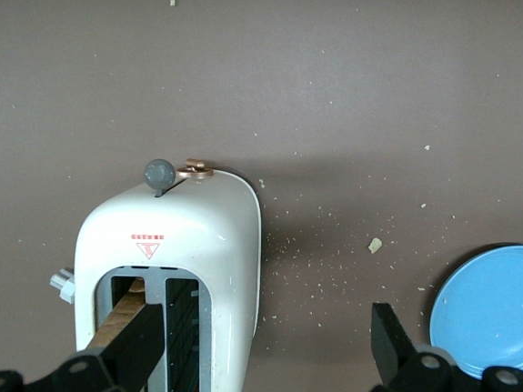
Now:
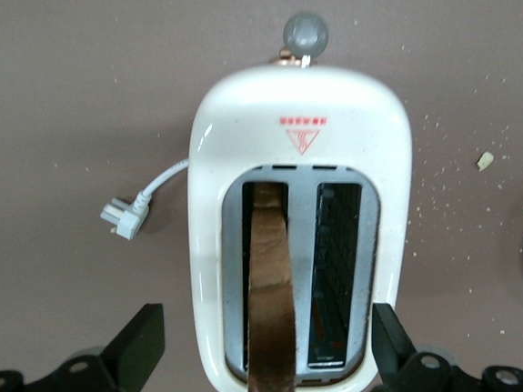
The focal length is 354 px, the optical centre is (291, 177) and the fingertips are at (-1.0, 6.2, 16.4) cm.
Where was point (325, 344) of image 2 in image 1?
out of view
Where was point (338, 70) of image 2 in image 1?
[178, 199]
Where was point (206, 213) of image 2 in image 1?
[84, 298]
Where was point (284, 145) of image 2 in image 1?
[136, 253]
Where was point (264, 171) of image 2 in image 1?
[125, 269]
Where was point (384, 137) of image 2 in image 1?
[208, 248]
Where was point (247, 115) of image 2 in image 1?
[110, 232]
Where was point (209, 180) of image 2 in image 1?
[85, 275]
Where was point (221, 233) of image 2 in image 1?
[94, 313]
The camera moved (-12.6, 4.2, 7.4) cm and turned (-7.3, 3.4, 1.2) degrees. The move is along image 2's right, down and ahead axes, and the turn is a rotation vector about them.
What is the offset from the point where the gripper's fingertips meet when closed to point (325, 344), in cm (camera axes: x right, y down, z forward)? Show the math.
Match in image 1: out of view, so can't triangulate
Depth by eye ≈ 23.2 cm
Right of the camera = (x - centre x) · depth / focal length = (325 - 291) · 23.2 / 354 = 2.2 cm
Down from the camera = (y - centre y) · depth / focal length = (344 - 177) · 23.2 / 354 = 10.9 cm
From the fingertips = (right, down, depth) - fingertips = (2.2, 10.9, 23.2) - (-1.0, 6.2, 16.4) = (3.2, 4.7, 6.8) cm
Between the fingers? no
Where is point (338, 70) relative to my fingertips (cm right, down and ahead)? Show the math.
Match in image 1: (178, 199)
Lens distortion: small
With the camera's turn undone = (178, 199) rotated by (7.3, -3.4, -1.2) degrees = (154, 156)
Disparity in x = 154 - 338 = -184 px
Pixels from centre = 154 - 291 = -137 px
Depth = (focal length · move right - pixels from centre · move ahead) / disparity = (354 · (-12.6) - (-137) · 7.4) / (-184) = (-4460.4 - (-1013.8)) / (-184) = -3446.6 / (-184) = 18.7 cm
Right of the camera = (x - centre x) · depth / focal length = (338 - 291) · 18.7 / 354 = 2.5 cm
Down from the camera = (y - centre y) · depth / focal length = (70 - 177) · 18.7 / 354 = -5.7 cm
From the fingertips = (right, down, depth) - fingertips = (2.5, -5.7, 18.7) - (-1.0, 6.2, 16.4) = (3.5, -11.9, 2.3) cm
Between the fingers? no
